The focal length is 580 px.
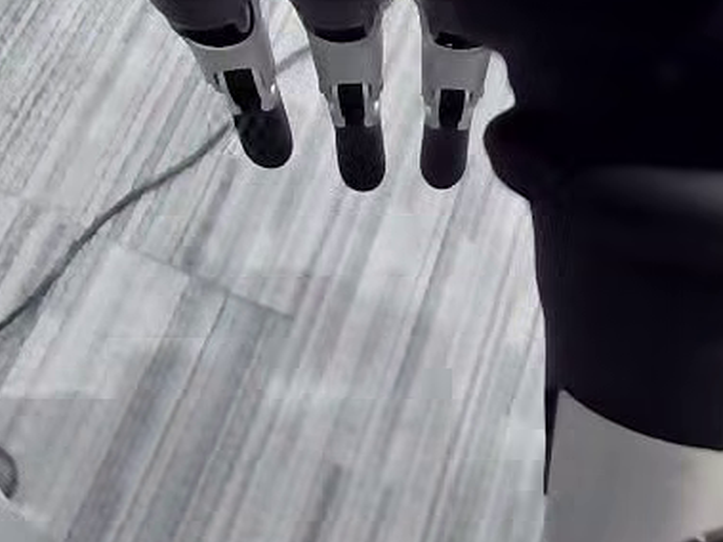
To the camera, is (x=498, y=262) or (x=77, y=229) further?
(x=498, y=262)

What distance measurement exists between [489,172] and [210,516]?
1.601 ft

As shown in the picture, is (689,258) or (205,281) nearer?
(689,258)

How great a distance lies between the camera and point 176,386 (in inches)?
23.21

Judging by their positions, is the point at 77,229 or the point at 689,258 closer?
the point at 689,258

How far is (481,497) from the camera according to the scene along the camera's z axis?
26.78 inches

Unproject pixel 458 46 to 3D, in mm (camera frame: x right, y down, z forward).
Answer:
(29, -66, 167)

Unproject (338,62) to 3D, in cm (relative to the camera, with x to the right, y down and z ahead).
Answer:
(-0.4, -4.2, 11.7)

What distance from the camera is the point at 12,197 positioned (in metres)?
0.565

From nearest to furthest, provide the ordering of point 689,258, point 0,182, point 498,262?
point 689,258 → point 0,182 → point 498,262

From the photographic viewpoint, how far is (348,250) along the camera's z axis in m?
0.655

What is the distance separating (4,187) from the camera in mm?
564

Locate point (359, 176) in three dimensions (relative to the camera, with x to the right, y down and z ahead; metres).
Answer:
(0.000, -0.034, 0.212)

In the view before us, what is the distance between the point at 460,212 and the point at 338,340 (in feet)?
0.711

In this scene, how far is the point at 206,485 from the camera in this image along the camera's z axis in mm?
590

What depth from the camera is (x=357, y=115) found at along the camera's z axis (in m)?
0.182

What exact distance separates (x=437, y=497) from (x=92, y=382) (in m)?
0.374

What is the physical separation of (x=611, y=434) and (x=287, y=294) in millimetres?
495

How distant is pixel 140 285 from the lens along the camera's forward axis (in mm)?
588

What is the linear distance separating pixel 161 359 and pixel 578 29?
1.796 ft

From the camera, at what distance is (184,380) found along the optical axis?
0.592 meters

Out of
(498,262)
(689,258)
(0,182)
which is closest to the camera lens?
(689,258)

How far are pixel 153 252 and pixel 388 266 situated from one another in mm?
236
